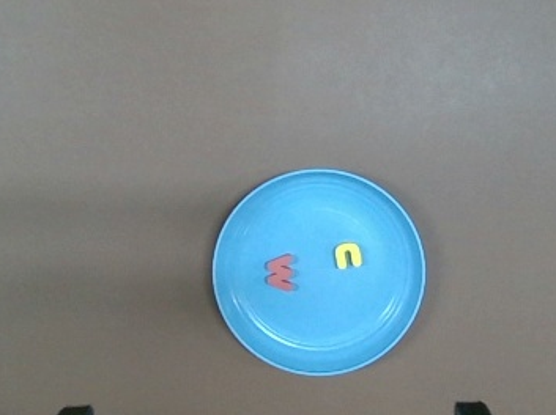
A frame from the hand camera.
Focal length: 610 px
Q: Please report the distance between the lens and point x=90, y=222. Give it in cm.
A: about 60.0cm
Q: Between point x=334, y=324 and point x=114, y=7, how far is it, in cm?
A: about 36.5cm
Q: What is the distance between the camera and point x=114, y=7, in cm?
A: about 57.0cm
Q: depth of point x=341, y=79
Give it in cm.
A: about 56.4cm
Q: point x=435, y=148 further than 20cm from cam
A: yes
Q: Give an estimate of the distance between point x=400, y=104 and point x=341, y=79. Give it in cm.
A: about 6.1cm
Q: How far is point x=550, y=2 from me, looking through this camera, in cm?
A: about 54.0cm
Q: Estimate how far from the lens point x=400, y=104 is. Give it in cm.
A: about 56.3cm
